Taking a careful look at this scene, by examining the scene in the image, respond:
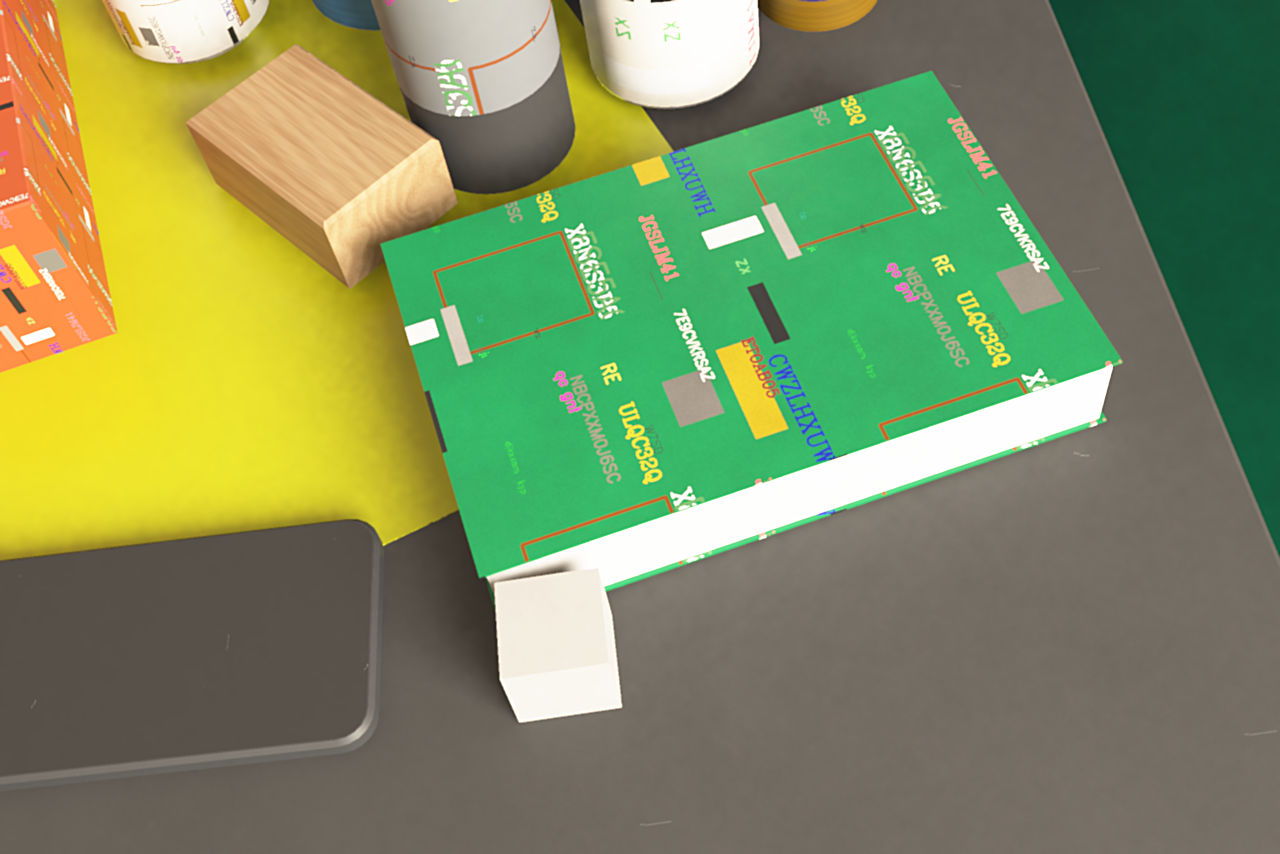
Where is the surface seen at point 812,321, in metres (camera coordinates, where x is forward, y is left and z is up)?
(0.458, -0.054, 0.033)

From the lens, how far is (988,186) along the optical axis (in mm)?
481

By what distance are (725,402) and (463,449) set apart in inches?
3.17

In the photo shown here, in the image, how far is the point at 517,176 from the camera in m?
0.542

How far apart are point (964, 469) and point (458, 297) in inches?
6.72

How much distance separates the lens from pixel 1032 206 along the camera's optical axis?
516 millimetres

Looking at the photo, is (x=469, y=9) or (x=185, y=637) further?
(x=469, y=9)

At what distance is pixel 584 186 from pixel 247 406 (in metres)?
0.138

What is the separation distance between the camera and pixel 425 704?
0.435 meters

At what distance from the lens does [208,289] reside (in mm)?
536

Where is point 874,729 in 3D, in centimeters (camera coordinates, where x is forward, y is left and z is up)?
(41.5, -6.6, -8.5)

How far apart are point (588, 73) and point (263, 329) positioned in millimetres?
164

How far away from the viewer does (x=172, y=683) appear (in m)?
0.438

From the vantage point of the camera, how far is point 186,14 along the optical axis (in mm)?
581

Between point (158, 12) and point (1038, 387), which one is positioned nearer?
point (1038, 387)

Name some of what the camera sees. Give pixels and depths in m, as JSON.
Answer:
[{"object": "block", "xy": [556, 645], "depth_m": 0.407}]

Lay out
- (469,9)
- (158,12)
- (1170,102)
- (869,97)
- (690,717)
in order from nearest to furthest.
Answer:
1. (690,717)
2. (469,9)
3. (869,97)
4. (158,12)
5. (1170,102)

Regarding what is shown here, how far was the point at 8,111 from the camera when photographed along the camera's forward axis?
19.55 inches
